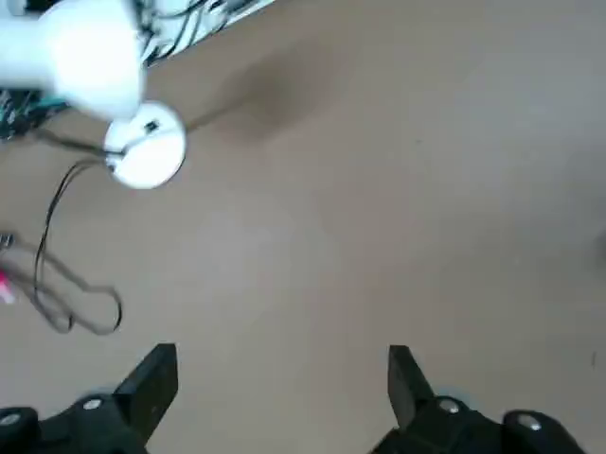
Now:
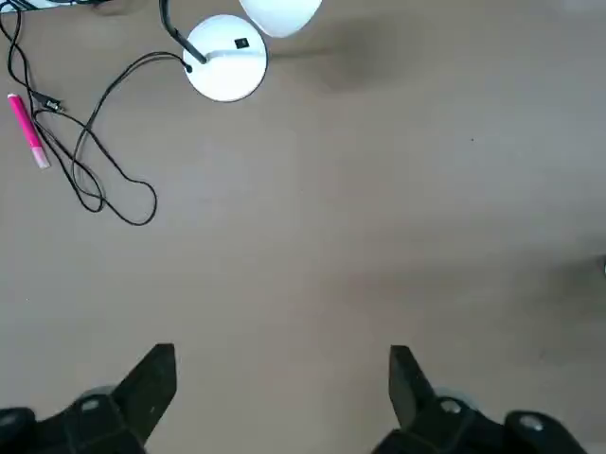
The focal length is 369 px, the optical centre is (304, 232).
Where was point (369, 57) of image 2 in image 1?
[282, 94]
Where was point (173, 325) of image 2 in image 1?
[170, 429]
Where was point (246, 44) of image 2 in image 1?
[155, 127]
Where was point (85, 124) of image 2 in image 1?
[37, 250]
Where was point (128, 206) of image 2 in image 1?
[95, 316]
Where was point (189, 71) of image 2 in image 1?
[113, 169]
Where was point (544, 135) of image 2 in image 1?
[499, 109]
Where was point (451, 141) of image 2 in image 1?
[396, 149]
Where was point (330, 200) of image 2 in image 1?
[288, 252]
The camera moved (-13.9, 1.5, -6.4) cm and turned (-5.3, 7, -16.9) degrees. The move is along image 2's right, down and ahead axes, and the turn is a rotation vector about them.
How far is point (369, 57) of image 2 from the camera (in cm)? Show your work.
Match in image 1: (282, 94)
Lens distortion: small
With the camera's turn undone = (282, 94) rotated by (5.3, -7, 16.9) degrees = (284, 45)
Shift in x = 284 - 369 = -85 px
Pixels from centre = 284 - 304 = -20 px
Depth = (focal length * move right - pixels from centre * move ahead) / shift = (369 * (-13.9) - (-20) * (-6.4)) / (-85) = (-5129.1 - 128) / (-85) = -5257.1 / (-85) = 61.8 cm
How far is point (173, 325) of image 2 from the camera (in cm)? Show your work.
Match in image 1: (170, 429)
Lens distortion: small
With the camera's turn undone = (170, 429) rotated by (5.3, -7, 16.9) degrees = (74, 344)
Shift in x = 74 - 173 = -99 px
Pixels from centre = 74 - 304 = -230 px
Depth = (focal length * move right - pixels from centre * move ahead) / shift = (369 * (-13.9) - (-230) * (-6.4)) / (-99) = (-5129.1 - 1472) / (-99) = -6601.1 / (-99) = 66.7 cm
